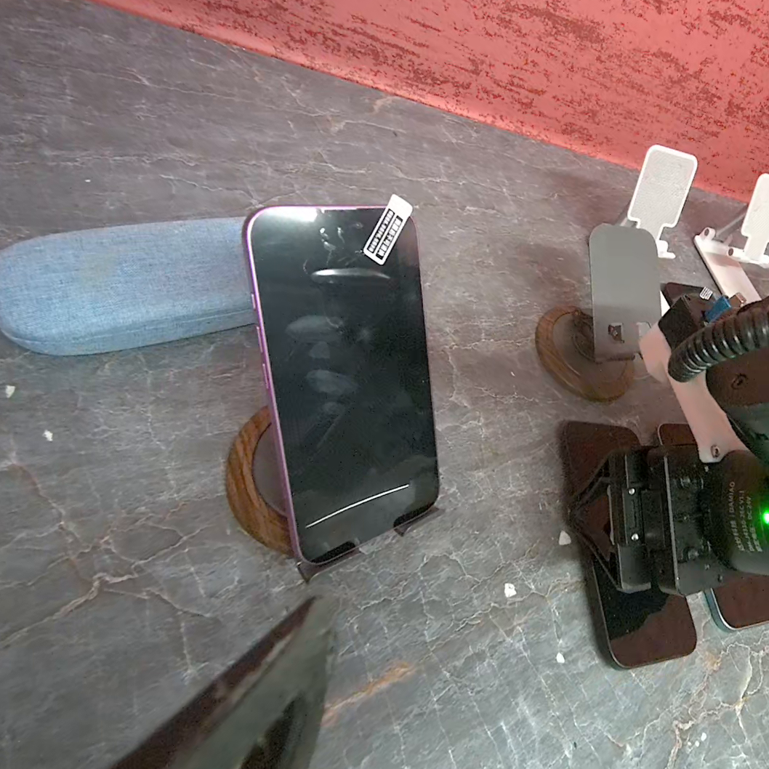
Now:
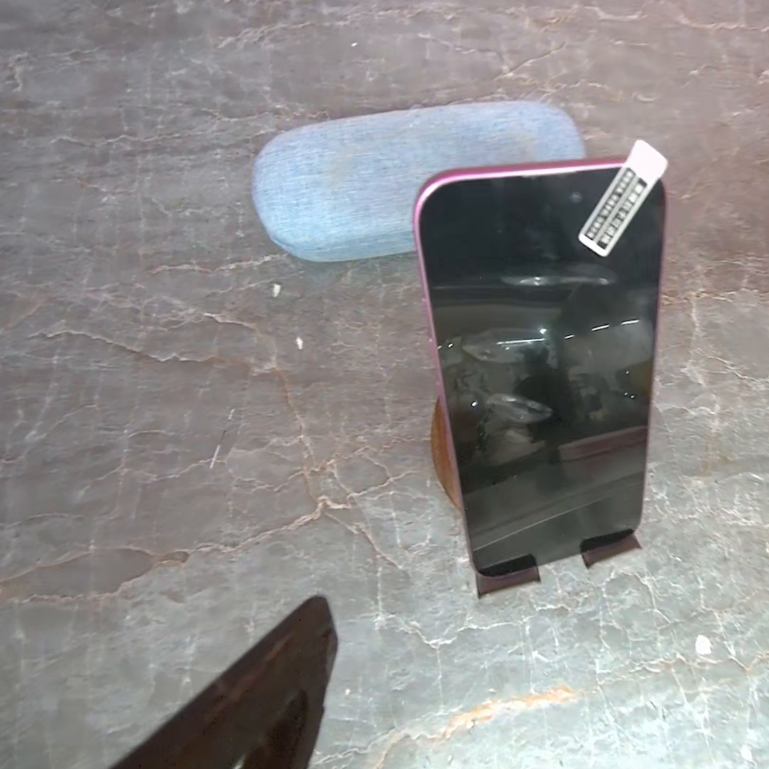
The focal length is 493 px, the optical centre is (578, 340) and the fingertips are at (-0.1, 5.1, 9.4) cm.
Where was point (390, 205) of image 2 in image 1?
[160, 294]
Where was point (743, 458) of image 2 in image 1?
[508, 450]
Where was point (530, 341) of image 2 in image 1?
[335, 326]
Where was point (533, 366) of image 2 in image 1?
[339, 347]
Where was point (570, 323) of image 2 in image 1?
[362, 314]
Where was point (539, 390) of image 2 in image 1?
[346, 367]
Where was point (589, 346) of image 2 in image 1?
[379, 332]
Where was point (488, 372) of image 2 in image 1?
[306, 351]
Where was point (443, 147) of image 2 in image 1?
[211, 248]
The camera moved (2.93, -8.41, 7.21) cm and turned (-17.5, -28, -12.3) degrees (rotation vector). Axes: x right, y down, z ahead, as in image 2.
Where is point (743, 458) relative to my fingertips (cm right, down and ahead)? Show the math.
Match in image 1: (508, 450)
Lens distortion: small
With the camera's turn undone = (508, 450) rotated by (17.5, 28, 12.3) degrees = (749, 306)
Shift in y = 306 - 458 = -152 px
Pixels from centre = 306 - 340 = -34 px
Depth = (focal length * move down - pixels from centre * move ahead) / shift = (493 * (-8.41) - (-34) * 7.21) / (-152) = (-4146.13 - (-245.14)) / (-152) = -3900.99 / (-152) = 25.7 cm
Right of the camera ~ 8.6 cm
Down from the camera ~ 5.8 cm
From the fingertips = (right, down, depth) - fingertips = (8.6, 5.8, 25.7) - (-0.1, 5.1, 9.4) = (8.7, 0.7, 16.3) cm
Would the fingertips close on that exact spot? no
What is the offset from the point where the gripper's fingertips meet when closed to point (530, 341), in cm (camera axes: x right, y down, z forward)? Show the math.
Match in image 1: (335, 326)
Lens distortion: small
With the camera's turn undone = (335, 326) rotated by (17.5, 28, 12.3) degrees = (611, 152)
Shift in y = 152 - 341 = -189 px
Pixels from centre = 152 - 340 = -188 px
Depth = (focal length * move down - pixels from centre * move ahead) / shift = (493 * (-8.41) - (-188) * 7.21) / (-189) = (-4146.13 - (-1355.48)) / (-189) = -2790.65 / (-189) = 14.8 cm
Right of the camera = (x - centre x) * depth / focal length = (530 - 578) * 14.8 / 493 = -1.4 cm
Down from the camera = (y - centre y) * depth / focal length = (341 - 340) * 14.8 / 493 = 0.0 cm
From the fingertips = (right, down, depth) - fingertips = (-1.4, 0.0, 14.8) - (-0.1, 5.1, 9.4) = (-1.3, -5.1, 5.4) cm
Would the fingertips close on that exact spot? no
